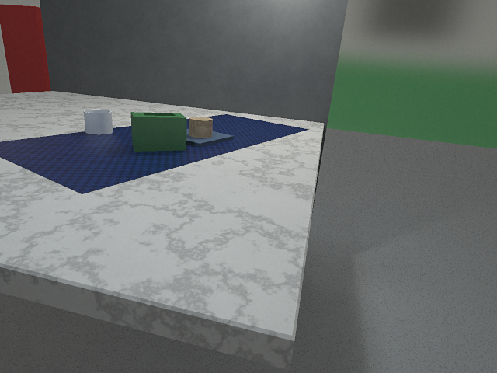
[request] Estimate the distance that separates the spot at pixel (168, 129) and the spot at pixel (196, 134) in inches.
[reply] 3.9
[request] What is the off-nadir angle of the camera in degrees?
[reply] 70
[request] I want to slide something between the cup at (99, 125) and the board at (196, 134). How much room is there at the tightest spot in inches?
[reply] 4.0
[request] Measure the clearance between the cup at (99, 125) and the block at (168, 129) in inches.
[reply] 3.9
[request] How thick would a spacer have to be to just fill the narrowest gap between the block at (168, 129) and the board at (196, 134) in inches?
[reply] 0.2
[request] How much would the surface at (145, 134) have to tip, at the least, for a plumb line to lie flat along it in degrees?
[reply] 0
